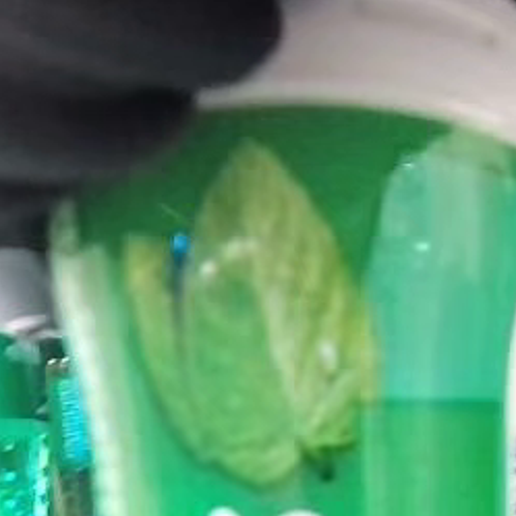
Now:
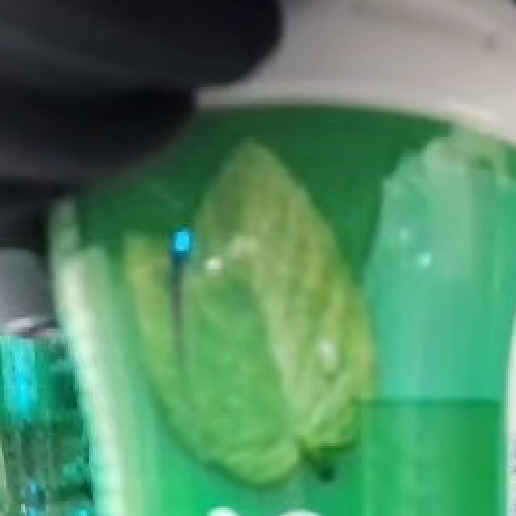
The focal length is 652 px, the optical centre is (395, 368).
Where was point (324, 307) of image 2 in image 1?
moved
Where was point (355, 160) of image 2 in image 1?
moved
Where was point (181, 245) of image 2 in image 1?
moved
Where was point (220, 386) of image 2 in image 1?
moved
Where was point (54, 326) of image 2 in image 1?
on the gripper
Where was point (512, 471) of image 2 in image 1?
on the gripper
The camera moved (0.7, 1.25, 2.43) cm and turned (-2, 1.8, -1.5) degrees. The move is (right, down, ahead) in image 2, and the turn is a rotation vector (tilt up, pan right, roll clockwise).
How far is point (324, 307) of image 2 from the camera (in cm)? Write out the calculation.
Match in image 1: it moved, so can't triangulate
Estimated depth ≈ 5.3 cm
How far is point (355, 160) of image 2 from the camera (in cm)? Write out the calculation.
Match in image 1: it moved, so can't triangulate
Estimated depth ≈ 5.4 cm
